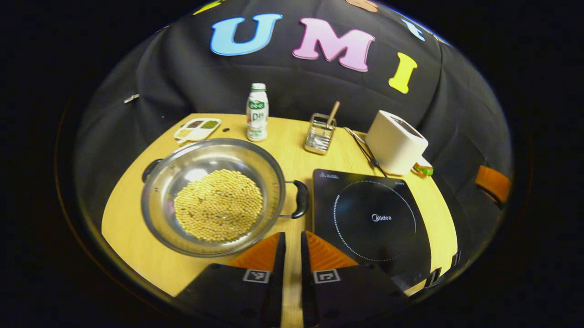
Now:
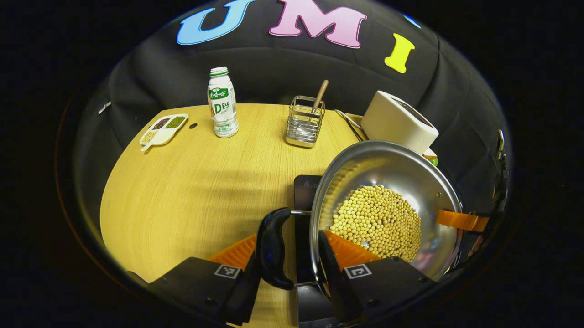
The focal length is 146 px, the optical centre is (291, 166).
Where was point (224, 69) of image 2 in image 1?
[263, 86]
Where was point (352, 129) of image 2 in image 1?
[358, 143]
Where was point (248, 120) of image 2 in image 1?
[274, 130]
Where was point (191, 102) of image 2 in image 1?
[221, 110]
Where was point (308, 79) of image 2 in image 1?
[323, 99]
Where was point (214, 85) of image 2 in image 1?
[254, 98]
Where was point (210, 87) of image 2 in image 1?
[250, 99]
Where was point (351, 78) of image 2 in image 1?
[359, 99]
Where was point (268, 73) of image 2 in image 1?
[290, 92]
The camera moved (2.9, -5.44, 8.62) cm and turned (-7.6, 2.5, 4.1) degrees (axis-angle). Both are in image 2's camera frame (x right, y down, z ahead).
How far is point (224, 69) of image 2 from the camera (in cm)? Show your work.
Match in image 1: (263, 86)
Lens distortion: too large to triangulate
Depth by eye ≈ 21.3 cm
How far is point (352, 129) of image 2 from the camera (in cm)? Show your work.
Match in image 1: (358, 143)
Lens distortion: too large to triangulate
Depth by eye ≈ 42.8 cm
